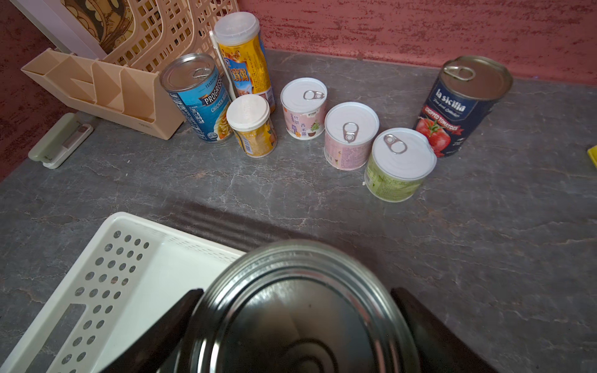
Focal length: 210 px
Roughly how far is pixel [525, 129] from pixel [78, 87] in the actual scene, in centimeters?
About 83.6 cm apart.
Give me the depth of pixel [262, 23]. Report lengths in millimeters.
It's about 515 mm away.
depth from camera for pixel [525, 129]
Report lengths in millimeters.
That's 329 mm.
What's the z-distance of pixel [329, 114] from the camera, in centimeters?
I'd say 31.0 cm.
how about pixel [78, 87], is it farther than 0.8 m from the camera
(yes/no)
No.
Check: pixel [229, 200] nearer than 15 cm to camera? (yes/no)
No.
